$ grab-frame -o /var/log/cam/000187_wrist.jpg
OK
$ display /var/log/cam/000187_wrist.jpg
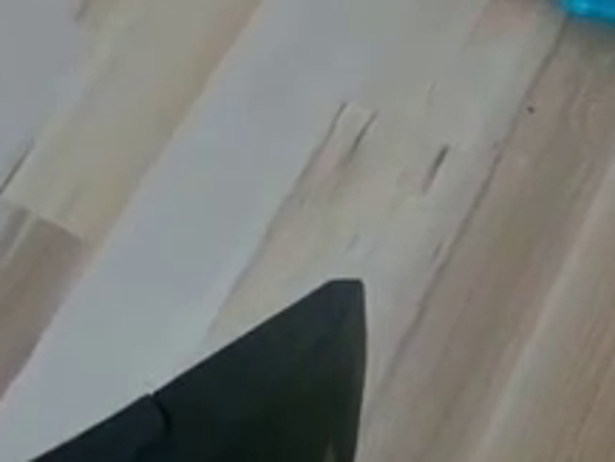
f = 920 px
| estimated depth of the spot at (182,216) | 11.9 inches |
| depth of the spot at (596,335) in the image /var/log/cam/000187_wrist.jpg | 10.6 inches |
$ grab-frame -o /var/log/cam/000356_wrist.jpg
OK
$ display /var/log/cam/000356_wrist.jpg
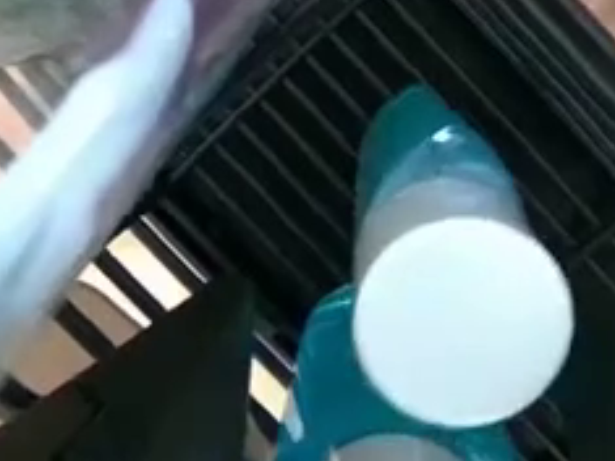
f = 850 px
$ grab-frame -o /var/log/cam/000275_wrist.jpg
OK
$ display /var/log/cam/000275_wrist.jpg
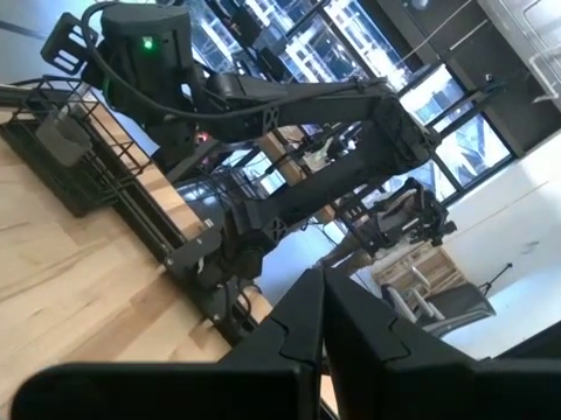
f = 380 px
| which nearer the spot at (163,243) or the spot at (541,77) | the spot at (163,243) |
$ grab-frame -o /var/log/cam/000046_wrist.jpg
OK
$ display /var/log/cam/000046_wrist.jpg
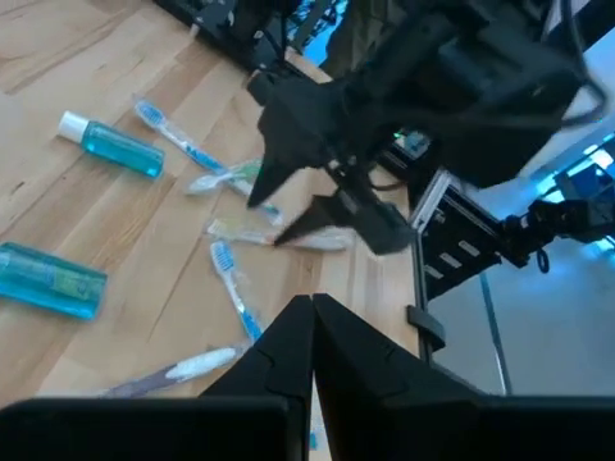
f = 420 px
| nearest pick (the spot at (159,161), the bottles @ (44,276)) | the bottles @ (44,276) |
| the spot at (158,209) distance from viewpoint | 14.3 inches |
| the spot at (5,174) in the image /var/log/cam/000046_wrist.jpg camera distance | 11.6 inches |
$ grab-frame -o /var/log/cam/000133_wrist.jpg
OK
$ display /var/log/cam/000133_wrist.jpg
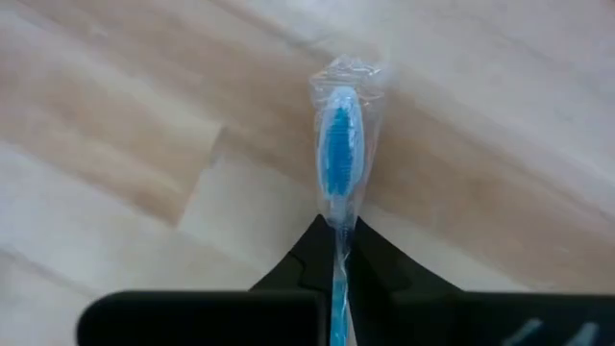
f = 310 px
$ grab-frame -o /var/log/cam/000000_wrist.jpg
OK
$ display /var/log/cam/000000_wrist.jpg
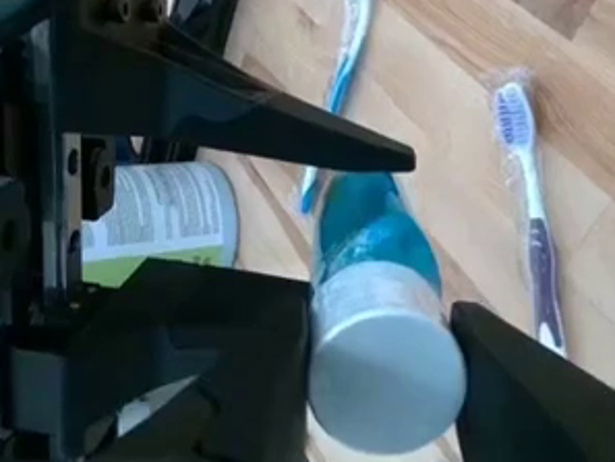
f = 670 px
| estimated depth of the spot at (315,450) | 20.3 inches |
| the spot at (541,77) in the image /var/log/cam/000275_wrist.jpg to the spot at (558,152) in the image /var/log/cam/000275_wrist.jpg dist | 30.0 inches |
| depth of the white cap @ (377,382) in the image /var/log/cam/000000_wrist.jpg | 3.7 inches |
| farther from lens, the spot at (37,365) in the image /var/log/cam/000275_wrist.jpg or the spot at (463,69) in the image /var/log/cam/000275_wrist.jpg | the spot at (463,69) in the image /var/log/cam/000275_wrist.jpg |
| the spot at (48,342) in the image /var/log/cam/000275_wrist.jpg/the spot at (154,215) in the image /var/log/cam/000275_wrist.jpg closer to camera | the spot at (48,342) in the image /var/log/cam/000275_wrist.jpg |
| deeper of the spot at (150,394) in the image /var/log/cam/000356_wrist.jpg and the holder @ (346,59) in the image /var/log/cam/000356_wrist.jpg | the holder @ (346,59) in the image /var/log/cam/000356_wrist.jpg |
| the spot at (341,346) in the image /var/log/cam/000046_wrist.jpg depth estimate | 3.0 inches |
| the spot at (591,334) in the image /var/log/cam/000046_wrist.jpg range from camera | 126.9 inches |
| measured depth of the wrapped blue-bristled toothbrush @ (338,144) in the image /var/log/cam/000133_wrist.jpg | 3.7 inches |
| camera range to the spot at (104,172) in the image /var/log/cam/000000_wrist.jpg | 7.2 inches |
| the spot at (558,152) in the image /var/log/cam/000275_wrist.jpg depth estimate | 146.4 inches |
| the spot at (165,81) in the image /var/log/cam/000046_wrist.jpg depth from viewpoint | 18.9 inches |
